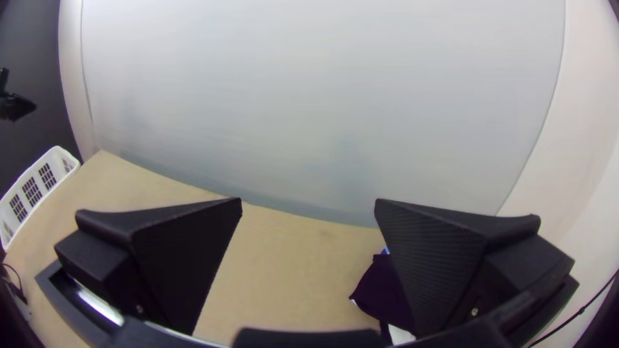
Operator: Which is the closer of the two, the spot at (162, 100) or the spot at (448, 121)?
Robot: the spot at (448, 121)
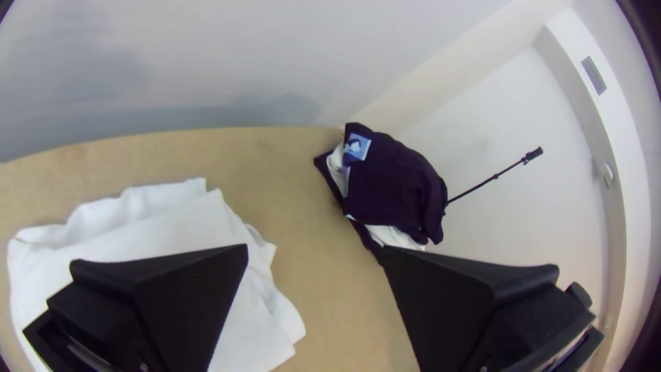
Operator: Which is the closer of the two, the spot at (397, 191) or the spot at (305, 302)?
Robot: the spot at (305, 302)
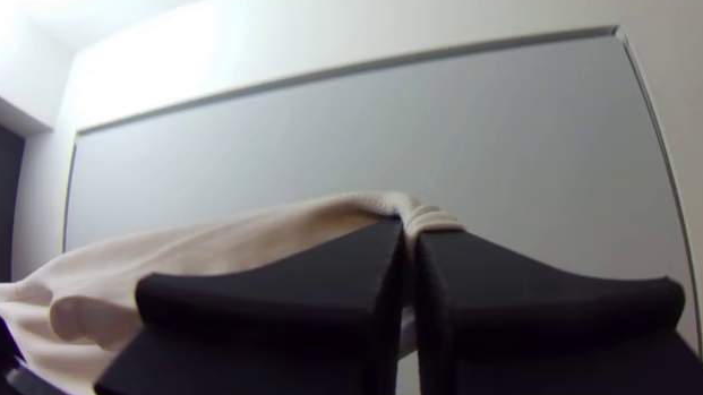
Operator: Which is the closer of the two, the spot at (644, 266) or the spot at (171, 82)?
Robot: the spot at (644, 266)
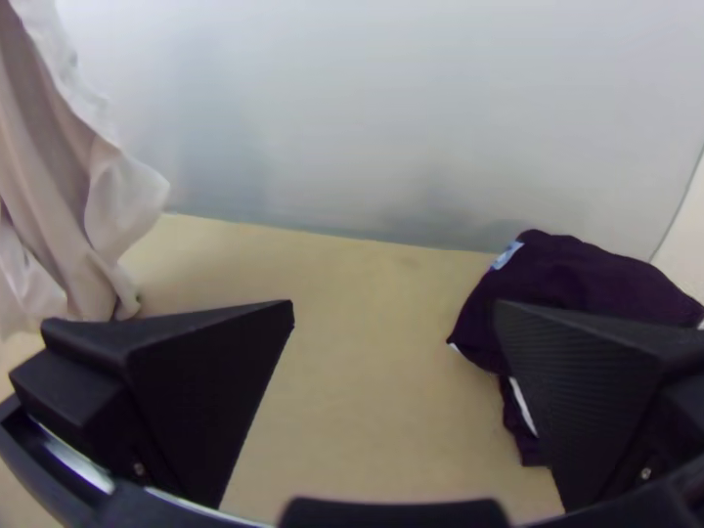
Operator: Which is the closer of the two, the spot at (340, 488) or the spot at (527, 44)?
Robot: the spot at (340, 488)
